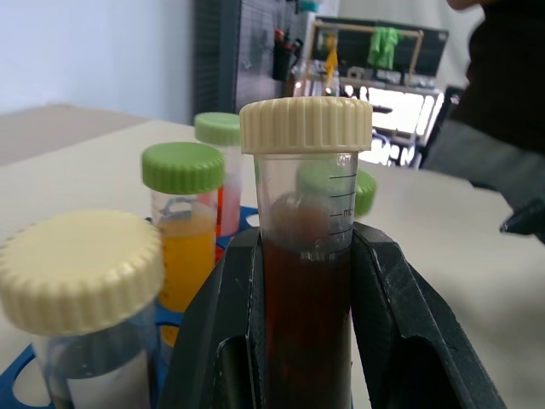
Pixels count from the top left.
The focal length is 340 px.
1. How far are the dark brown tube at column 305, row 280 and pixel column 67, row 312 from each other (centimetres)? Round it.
6 centimeters
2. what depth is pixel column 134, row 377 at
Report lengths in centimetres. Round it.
10 centimeters
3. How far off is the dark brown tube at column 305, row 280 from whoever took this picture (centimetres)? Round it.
8 centimeters
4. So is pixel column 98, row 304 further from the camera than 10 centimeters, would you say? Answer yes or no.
no
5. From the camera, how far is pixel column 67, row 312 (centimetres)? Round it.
8 centimeters
